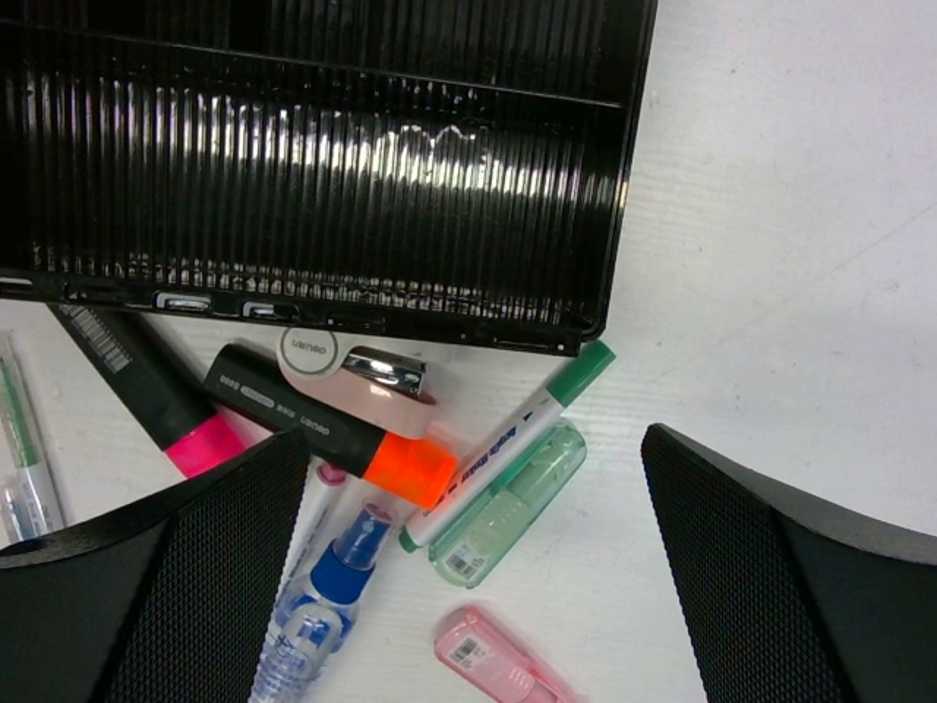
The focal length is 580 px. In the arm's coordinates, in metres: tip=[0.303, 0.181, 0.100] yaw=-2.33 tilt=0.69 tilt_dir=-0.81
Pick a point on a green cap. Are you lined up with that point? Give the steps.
Green cap: at (583, 369)
Going straight down, the gripper lands at: (467, 363)
Gap right in the picture ≈ 0.047 m
Gap up in the picture ≈ -0.002 m
Picture right, in the arm's axes = (cos(yaw), sin(yaw)) = (cos(-2.33), sin(-2.33)) = (-0.688, -0.725)
Picture up, in the arm's axes = (-sin(yaw), cos(yaw)) = (0.725, -0.688)
Move = gap right · picture right + gap up · picture up = 0.047 · (-0.688, -0.725) + (-0.002) · (0.725, -0.688) = (-0.034, -0.033) m
Goal = tip + move = (0.303, 0.181) + (-0.034, -0.033) = (0.269, 0.148) m
Distance to move = √((-0.034)² + (-0.033)²) = 0.047 m
Lined up (within 0.02 m)? 0.047 ≥ 0.02, so no
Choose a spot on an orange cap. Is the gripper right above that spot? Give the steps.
Orange cap: at (415, 469)
Going straight down, the gripper lands at: (467, 363)
Gap right in the picture ≈ -0.022 m
Gap up in the picture ≈ -0.041 m
Picture right, in the arm's axes = (cos(yaw), sin(yaw)) = (cos(-2.33), sin(-2.33)) = (-0.688, -0.725)
Picture up, in the arm's axes = (-sin(yaw), cos(yaw)) = (0.725, -0.688)
Move = gap right · picture right + gap up · picture up = -0.022 · (-0.688, -0.725) + (-0.041) · (0.725, -0.688) = (-0.015, 0.044) m
Goal = tip + move = (0.303, 0.181) + (-0.015, 0.044) = (0.288, 0.225) m
Distance to move = √((-0.015)² + 0.044²) = 0.046 m
Lined up (within 0.02 m)? 0.046 ≥ 0.02, so no
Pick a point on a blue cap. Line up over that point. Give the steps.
Blue cap: at (343, 570)
Going straight down, the gripper lands at: (467, 363)
Gap right in the picture ≈ -0.051 m
Gap up in the picture ≈ -0.081 m
Picture right, in the arm's axes = (cos(yaw), sin(yaw)) = (cos(-2.33), sin(-2.33)) = (-0.688, -0.725)
Picture up, in the arm's axes = (-sin(yaw), cos(yaw)) = (0.725, -0.688)
Move = gap right · picture right + gap up · picture up = -0.051 · (-0.688, -0.725) + (-0.081) · (0.725, -0.688) = (-0.024, 0.093) m
Goal = tip + move = (0.303, 0.181) + (-0.024, 0.093) = (0.279, 0.274) m
Distance to move = √((-0.024)² + 0.093²) = 0.096 m
Lined up before the move (within 0.02 m)? 0.096 ≥ 0.02, so no
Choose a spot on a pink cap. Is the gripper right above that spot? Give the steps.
Pink cap: at (213, 443)
Going straight down, the gripper lands at: (467, 363)
Gap right in the picture ≈ -0.102 m
Gap up in the picture ≈ -0.029 m
Picture right, in the arm's axes = (cos(yaw), sin(yaw)) = (cos(-2.33), sin(-2.33)) = (-0.688, -0.725)
Picture up, in the arm's axes = (-sin(yaw), cos(yaw)) = (0.725, -0.688)
Move = gap right · picture right + gap up · picture up = -0.102 · (-0.688, -0.725) + (-0.029) · (0.725, -0.688) = (0.049, 0.094) m
Goal = tip + move = (0.303, 0.181) + (0.049, 0.094) = (0.352, 0.275) m
Distance to move = √(0.049² + 0.094²) = 0.106 m
Lined up (within 0.02 m)? 0.106 ≥ 0.02, so no
